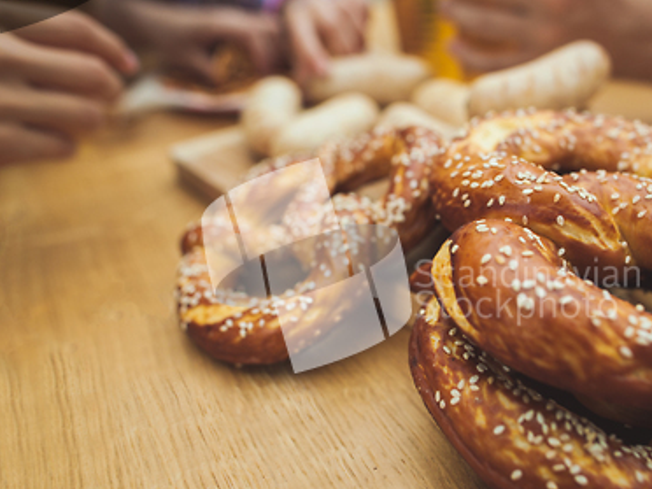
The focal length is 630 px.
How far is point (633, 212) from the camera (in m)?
0.23
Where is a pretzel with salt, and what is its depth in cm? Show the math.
Pixel: (321, 262)
Endpoints: (198, 346), (433, 135)
Apparent size = sqrt((433 - 198)**2 + (346 - 135)**2) = 316 px
Physical size ~ 14.0 cm
Distance from the camera = focal length * physical size / apparent size = 630 * 14.0 / 316 = 27.9 cm
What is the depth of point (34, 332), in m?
0.30
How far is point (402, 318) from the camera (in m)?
0.29
